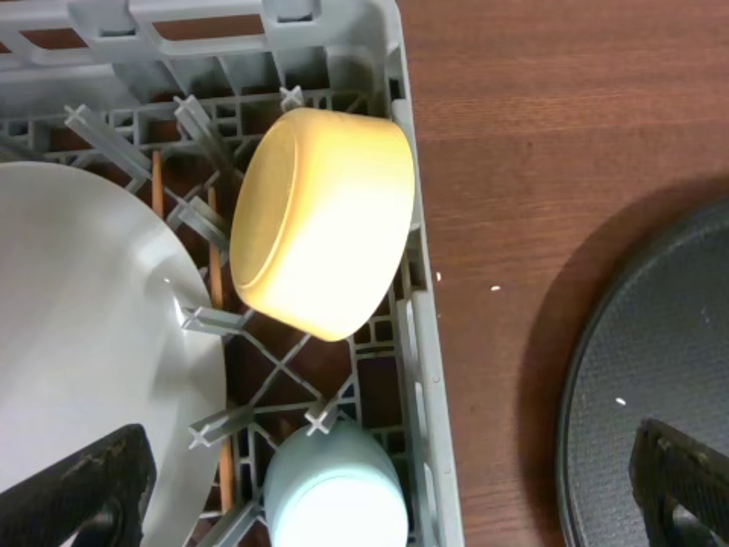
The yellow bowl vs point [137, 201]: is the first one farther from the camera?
No
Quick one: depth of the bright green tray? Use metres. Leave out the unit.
Can't see any bright green tray
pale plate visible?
Yes
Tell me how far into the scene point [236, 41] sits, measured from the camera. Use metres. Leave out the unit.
0.291
